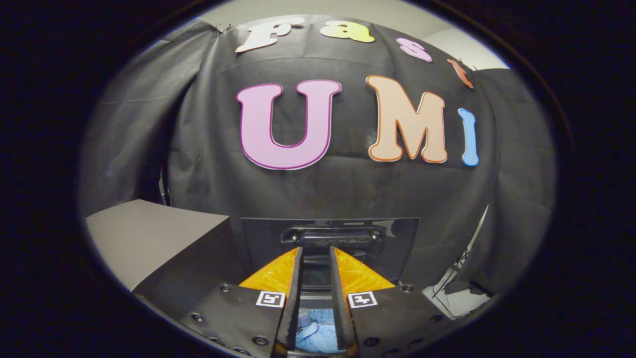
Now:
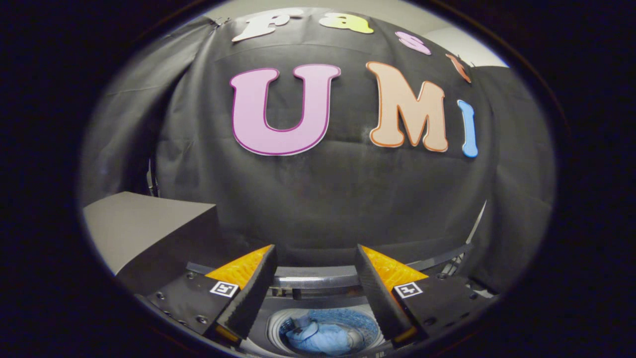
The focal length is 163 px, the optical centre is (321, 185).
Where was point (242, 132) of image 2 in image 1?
[250, 147]
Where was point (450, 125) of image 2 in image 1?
[450, 135]
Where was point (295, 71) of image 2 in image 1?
[298, 87]
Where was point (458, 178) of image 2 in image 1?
[458, 187]
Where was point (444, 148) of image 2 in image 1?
[443, 159]
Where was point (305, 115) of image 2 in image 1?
[308, 132]
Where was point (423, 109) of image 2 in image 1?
[422, 121]
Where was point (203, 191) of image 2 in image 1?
[214, 201]
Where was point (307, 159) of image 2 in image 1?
[311, 173]
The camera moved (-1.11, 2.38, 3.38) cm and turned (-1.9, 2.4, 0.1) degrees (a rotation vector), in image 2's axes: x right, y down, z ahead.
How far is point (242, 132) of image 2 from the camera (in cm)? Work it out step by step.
In image 1: (250, 147)
Lens distortion: too large to triangulate
Estimated depth ≈ 37.4 cm
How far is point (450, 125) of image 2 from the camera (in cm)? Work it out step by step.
In image 1: (450, 135)
Lens distortion: too large to triangulate
Estimated depth ≈ 40.5 cm
